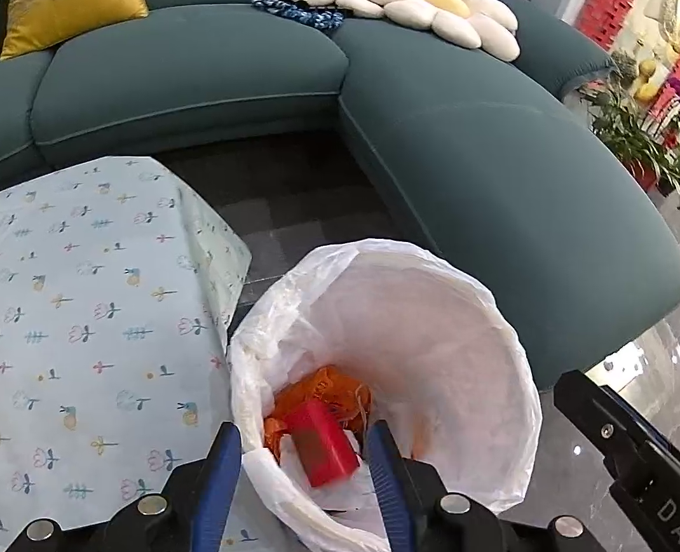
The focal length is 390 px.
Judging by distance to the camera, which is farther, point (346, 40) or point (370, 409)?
point (346, 40)

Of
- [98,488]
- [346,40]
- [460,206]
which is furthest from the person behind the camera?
[346,40]

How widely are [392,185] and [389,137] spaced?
98 mm

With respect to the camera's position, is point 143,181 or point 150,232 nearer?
point 150,232

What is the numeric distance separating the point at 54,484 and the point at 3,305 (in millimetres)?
183

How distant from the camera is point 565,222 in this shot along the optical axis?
58.1 centimetres

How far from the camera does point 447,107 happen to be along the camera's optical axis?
71.6 cm

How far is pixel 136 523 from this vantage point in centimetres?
6.2

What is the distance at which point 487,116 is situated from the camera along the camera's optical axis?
0.719 meters

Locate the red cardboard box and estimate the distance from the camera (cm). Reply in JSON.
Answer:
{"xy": [321, 446], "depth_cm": 39.3}

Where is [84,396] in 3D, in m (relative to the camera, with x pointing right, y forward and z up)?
(-0.197, 0.247, -0.088)

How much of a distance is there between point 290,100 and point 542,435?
3.266 ft

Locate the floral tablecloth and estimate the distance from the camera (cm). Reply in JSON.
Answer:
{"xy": [79, 297], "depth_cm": 29.3}

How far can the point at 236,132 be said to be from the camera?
2.869ft

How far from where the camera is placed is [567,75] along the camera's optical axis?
1.061 m

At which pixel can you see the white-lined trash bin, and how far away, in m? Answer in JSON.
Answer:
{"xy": [461, 323], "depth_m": 0.377}

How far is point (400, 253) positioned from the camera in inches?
13.81

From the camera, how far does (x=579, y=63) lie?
1033 millimetres

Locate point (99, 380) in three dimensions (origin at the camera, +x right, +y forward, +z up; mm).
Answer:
(-188, 257, -78)

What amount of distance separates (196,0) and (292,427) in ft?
3.967
